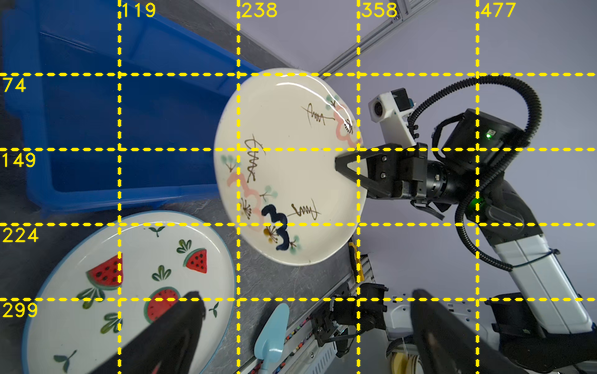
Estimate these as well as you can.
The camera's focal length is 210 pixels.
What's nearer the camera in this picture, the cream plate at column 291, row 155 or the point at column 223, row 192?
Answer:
The point at column 223, row 192.
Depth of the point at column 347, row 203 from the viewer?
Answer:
0.27 meters.
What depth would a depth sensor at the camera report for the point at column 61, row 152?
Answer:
0.24 meters.
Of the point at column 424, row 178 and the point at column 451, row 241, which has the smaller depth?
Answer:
The point at column 424, row 178.
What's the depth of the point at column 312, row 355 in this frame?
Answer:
0.46 meters.
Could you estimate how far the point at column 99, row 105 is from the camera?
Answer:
0.28 meters.
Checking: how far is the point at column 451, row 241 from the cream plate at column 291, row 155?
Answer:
0.70 meters.
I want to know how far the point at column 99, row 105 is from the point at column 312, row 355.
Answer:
0.57 meters.
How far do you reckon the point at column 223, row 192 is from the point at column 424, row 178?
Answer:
0.23 meters.
